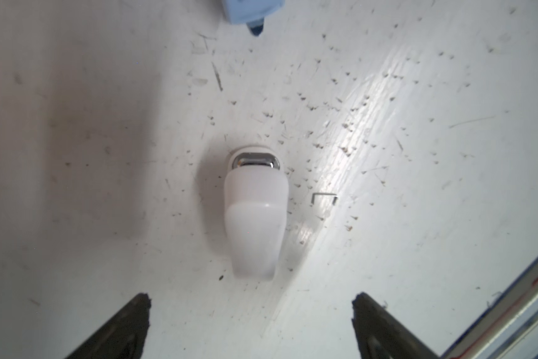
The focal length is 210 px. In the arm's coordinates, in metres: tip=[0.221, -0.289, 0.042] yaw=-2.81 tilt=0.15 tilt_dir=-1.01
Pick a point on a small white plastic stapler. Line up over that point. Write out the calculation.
Small white plastic stapler: at (255, 223)
Going straight down, the gripper lands at: (250, 252)
Gap right in the picture ~ 0.002 m
Gap up in the picture ~ 0.040 m
Picture right, in the arm's axes = (cos(yaw), sin(yaw)) = (cos(-2.81), sin(-2.81)) = (-0.946, -0.326)
Picture up, in the arm's axes = (-sin(yaw), cos(yaw)) = (0.326, -0.946)
Move = gap right * picture right + gap up * picture up = 0.002 * (-0.946, -0.326) + 0.040 * (0.326, -0.946) = (0.011, -0.038) m
Target = tip + move = (0.221, -0.289) + (0.011, -0.038) = (0.232, -0.327) m
Length of the move = sqrt(0.011**2 + (-0.038)**2) = 0.040 m
Lined up already (within 0.02 m)? 0.040 >= 0.02, so no
